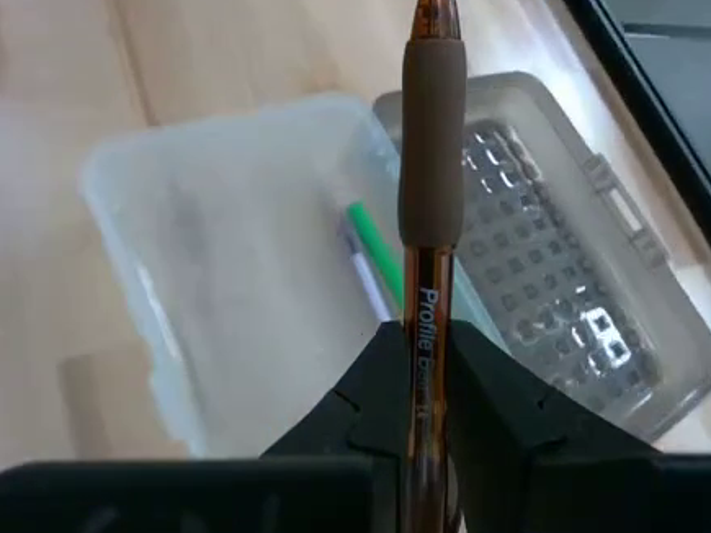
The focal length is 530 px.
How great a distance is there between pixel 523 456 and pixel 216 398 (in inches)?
7.25

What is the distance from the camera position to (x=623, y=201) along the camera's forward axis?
0.312 metres

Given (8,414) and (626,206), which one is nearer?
(8,414)

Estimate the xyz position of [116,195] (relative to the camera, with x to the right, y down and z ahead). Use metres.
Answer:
(-0.104, -0.031, 0.239)

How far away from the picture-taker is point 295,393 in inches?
9.25

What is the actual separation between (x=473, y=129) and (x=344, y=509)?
322mm

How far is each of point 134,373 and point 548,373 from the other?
19.9 cm

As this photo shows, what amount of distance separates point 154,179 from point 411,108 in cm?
18.5

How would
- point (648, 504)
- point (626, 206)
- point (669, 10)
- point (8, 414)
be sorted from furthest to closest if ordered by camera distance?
point (669, 10), point (626, 206), point (8, 414), point (648, 504)

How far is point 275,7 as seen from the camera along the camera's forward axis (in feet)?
1.095

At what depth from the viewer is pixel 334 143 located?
282mm

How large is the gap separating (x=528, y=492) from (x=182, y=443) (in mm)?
183

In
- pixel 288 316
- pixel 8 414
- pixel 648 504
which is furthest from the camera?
pixel 288 316

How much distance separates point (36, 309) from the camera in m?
0.217

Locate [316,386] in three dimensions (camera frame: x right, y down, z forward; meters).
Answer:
(-0.017, 0.053, 0.239)

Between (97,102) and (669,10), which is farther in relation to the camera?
(669,10)

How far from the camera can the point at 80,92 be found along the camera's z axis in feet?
0.872

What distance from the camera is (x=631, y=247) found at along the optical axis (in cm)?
31.0

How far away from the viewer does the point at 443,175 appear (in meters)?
0.094

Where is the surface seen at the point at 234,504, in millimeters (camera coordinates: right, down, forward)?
(-8, 15, 34)

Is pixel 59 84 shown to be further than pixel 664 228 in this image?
No

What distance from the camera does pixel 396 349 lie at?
0.090m

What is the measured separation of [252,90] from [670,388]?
0.944ft
